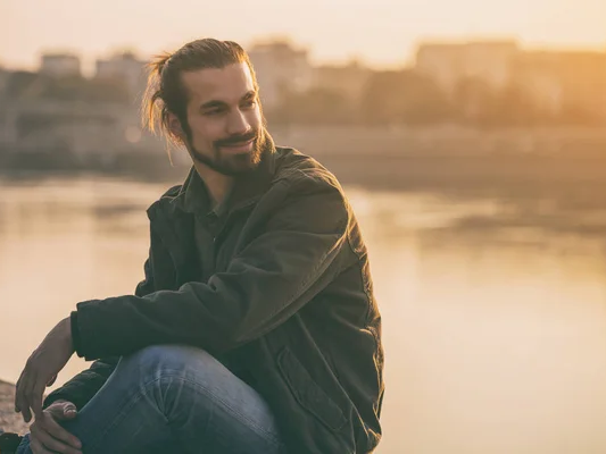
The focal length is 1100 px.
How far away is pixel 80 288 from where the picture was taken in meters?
7.04

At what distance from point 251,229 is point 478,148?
4386 cm

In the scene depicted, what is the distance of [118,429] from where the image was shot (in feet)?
5.28

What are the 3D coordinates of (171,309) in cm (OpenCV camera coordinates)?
(-19, 12, 161)

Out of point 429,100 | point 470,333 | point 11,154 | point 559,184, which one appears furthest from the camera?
point 429,100

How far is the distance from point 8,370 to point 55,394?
9.52 feet

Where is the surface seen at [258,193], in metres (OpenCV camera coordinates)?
(-0.07, -0.05, 1.77)

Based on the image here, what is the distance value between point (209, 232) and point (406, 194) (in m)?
18.4

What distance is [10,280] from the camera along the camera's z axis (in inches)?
299

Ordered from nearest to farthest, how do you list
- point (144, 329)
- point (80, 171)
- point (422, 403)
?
point (144, 329) → point (422, 403) → point (80, 171)

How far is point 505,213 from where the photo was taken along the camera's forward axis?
1470 cm

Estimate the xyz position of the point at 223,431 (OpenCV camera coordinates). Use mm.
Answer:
(-116, 298, 1600)

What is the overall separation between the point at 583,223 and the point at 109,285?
7501 millimetres

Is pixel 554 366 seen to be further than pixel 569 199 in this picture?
No

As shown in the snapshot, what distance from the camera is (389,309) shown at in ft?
21.1

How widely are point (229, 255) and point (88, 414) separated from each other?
332 millimetres

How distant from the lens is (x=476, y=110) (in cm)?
5456

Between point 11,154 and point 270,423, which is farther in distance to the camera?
point 11,154

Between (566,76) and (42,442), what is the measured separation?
80.5m

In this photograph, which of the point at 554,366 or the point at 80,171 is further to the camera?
the point at 80,171

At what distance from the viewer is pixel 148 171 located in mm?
31190

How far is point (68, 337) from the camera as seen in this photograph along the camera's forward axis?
1615mm

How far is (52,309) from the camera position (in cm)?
617
